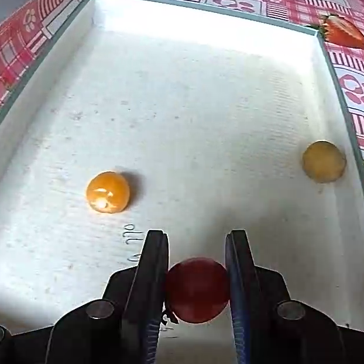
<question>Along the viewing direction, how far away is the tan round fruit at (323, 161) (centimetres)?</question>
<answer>20.9 centimetres</answer>
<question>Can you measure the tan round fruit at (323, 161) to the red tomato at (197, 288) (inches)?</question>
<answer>5.2 inches</answer>
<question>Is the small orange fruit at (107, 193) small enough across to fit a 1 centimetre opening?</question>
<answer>No</answer>
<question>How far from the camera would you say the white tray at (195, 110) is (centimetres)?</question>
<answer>25.1 centimetres</answer>
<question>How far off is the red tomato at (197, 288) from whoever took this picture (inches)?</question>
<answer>4.2 inches</answer>
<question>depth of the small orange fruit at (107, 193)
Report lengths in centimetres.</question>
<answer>17.5 centimetres</answer>
